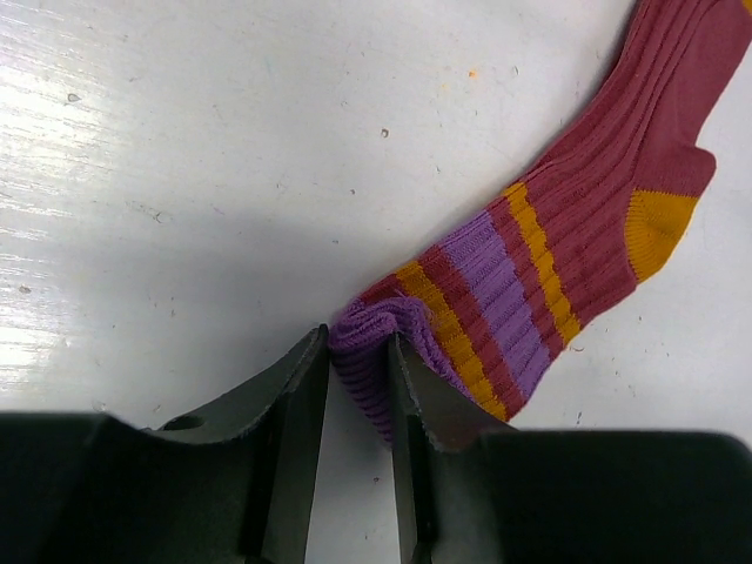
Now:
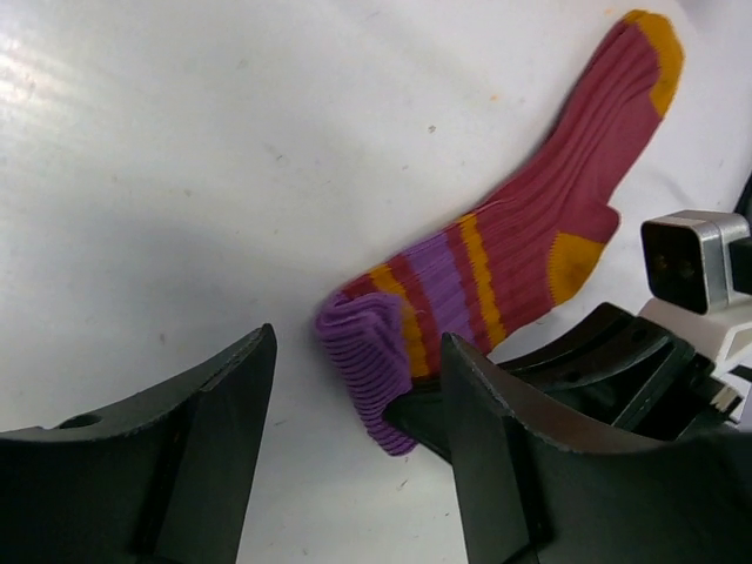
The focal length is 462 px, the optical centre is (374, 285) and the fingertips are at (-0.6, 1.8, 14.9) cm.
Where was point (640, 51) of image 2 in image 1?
out of view
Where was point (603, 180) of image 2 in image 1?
[686, 115]
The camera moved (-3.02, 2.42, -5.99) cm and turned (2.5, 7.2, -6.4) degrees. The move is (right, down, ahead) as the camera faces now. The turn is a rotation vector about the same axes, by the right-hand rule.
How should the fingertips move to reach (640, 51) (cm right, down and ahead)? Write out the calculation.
Match in image 1: out of view, so can't triangulate
Depth by eye ≈ 27.5 cm
Right of the camera ≈ 16.1 cm
Down from the camera ≈ -14.2 cm
From the fingertips = (right, down, depth) − fingertips = (16.1, -14.2, 27.5) − (-0.6, 1.8, 14.9) = (16.7, -16.0, 12.6) cm
Is that point where the fingertips would close? no
